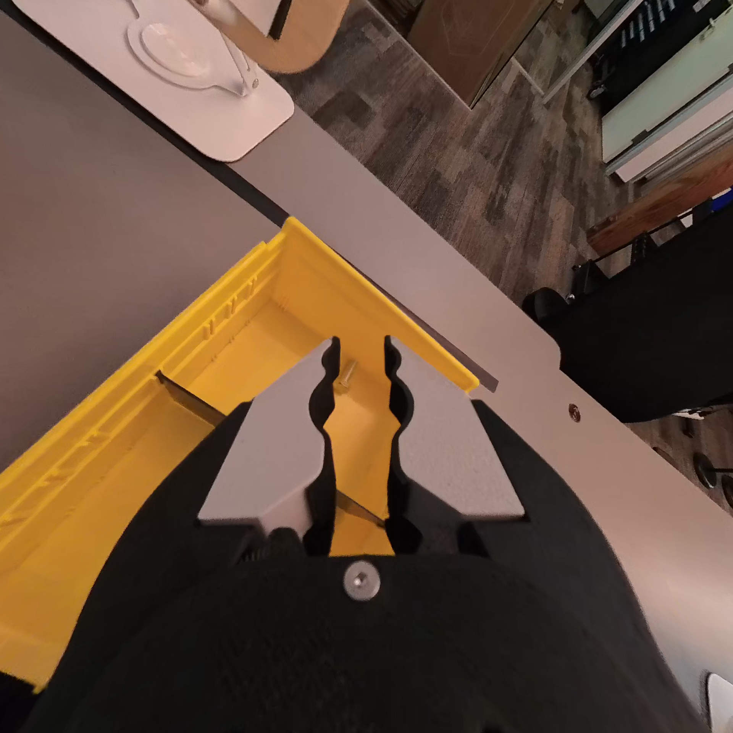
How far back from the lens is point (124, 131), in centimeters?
Roughly 29.5 centimeters.
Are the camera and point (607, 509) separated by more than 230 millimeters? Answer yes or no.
yes
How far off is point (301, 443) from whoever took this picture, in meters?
It's about 0.080 meters away.
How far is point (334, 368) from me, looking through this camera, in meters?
That's 0.125 meters.
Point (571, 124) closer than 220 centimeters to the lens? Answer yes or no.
no
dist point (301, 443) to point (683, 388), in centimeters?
That's roughly 97.3 centimeters.
